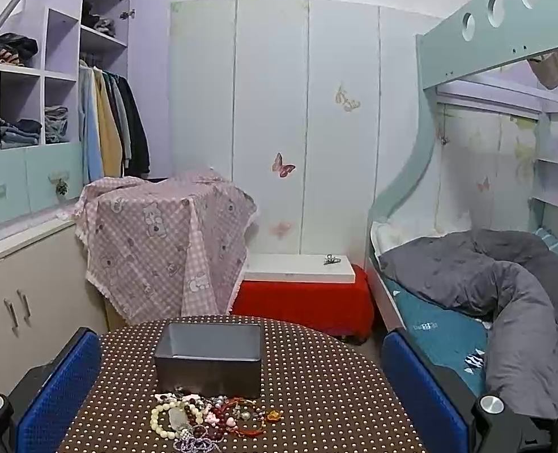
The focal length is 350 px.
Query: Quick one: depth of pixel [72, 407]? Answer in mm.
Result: Close to 76 millimeters.
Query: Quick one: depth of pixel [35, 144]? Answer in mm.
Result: Looks like 1021 millimeters.
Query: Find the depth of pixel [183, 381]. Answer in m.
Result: The depth is 0.421 meters.
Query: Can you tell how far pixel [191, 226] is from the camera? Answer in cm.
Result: 119.2 centimeters, roughly.
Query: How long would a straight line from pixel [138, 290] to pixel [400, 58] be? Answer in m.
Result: Close to 1.748 meters.
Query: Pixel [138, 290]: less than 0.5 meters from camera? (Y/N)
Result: N
